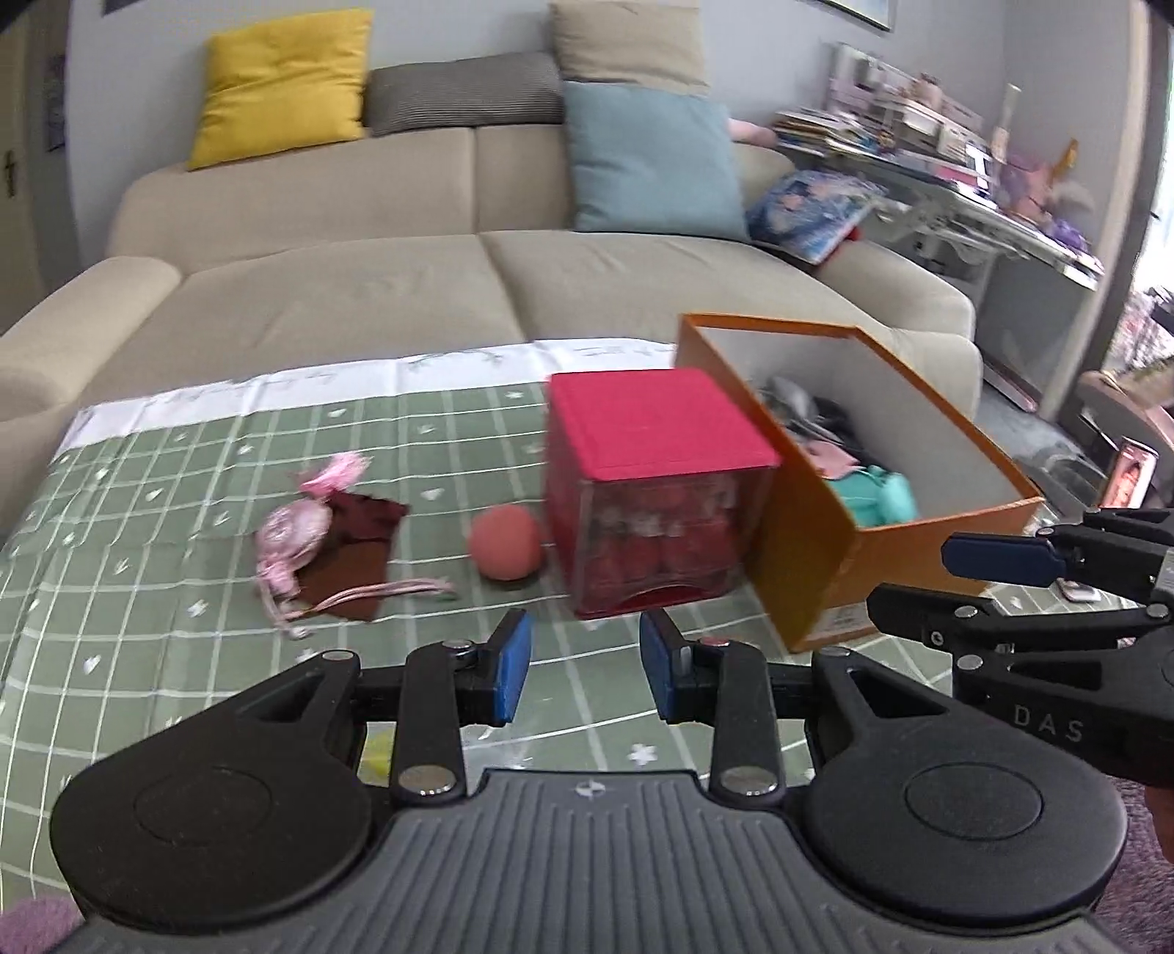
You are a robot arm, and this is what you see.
Do you think the peach-coloured soft ball is too wide for the gripper fingers if they open to 80 millimeters? (Y/N)
N
Using the wrist camera's axes, express the position of the peach-coloured soft ball seen at (507, 534) relative to the box seen at (658, 472) as left/right, up/down and forward/back distances.
Left 87 millimeters, down 37 millimeters, forward 62 millimeters
